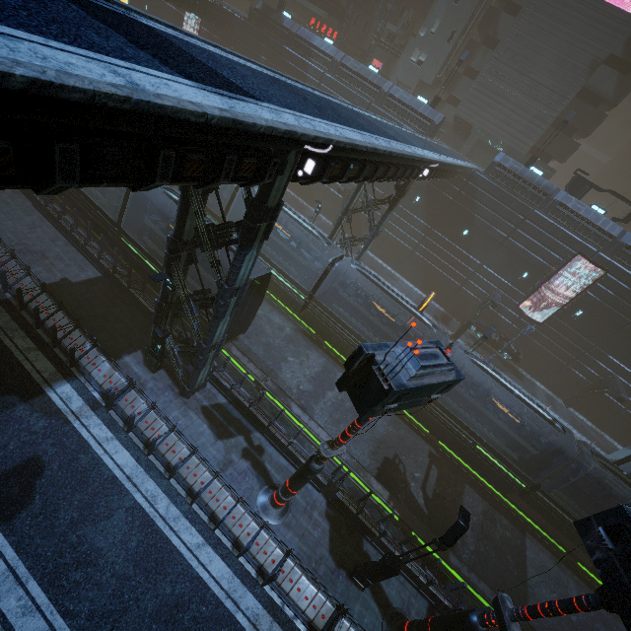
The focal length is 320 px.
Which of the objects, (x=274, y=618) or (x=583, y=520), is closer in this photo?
(x=583, y=520)

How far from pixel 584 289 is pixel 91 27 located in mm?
34351

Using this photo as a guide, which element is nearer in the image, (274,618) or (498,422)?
(274,618)

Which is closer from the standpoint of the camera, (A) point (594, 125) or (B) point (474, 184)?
(B) point (474, 184)

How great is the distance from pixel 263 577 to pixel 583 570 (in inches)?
787

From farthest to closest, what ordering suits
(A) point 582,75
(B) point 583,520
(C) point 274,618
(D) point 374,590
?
(A) point 582,75 > (D) point 374,590 > (C) point 274,618 > (B) point 583,520

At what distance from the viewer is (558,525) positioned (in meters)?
17.4

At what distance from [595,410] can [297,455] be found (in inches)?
1266

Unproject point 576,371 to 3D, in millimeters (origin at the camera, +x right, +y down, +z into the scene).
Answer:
(24500, 5233, 29641)

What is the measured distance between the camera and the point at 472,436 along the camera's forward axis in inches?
713

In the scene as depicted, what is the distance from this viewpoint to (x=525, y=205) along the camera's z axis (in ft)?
89.2

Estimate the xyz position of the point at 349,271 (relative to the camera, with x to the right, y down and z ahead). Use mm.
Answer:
(2471, -3188, 22922)

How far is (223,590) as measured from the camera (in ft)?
33.1

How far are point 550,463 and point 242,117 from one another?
21706 mm

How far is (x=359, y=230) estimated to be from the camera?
35.7 meters

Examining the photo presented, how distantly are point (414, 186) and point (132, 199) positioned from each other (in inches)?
999

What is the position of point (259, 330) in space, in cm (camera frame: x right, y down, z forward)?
(-364, 100, 2064)

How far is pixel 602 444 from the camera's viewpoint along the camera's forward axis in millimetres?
28562

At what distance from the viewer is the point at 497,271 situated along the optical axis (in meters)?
30.2

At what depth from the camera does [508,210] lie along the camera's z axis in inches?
1099

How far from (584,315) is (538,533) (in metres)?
19.0

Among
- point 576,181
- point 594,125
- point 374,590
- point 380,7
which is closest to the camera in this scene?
point 374,590

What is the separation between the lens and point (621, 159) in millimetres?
76750
